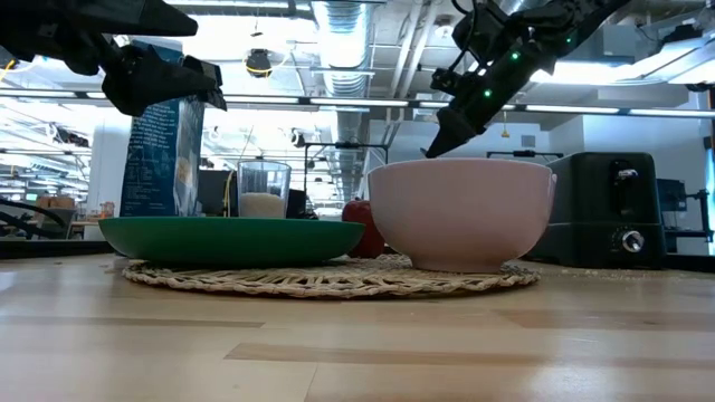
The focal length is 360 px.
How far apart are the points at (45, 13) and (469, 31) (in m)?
0.49
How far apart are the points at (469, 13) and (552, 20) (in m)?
0.12
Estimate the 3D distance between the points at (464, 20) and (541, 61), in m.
0.13
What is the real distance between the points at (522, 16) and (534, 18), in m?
0.02
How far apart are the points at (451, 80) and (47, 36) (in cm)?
45.2
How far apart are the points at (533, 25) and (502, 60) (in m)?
0.06
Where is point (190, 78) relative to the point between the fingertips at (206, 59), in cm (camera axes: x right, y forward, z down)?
-2.9, 3.3, 0.5
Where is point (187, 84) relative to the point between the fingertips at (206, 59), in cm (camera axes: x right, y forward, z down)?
-3.1, 3.2, 1.1
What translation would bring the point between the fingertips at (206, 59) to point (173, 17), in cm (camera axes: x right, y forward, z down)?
-0.4, -4.6, -1.3
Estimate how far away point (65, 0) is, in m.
0.22
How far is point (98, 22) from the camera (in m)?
0.24
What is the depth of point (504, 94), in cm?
52.1
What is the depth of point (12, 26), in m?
0.27
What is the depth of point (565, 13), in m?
0.46
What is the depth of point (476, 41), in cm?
53.1
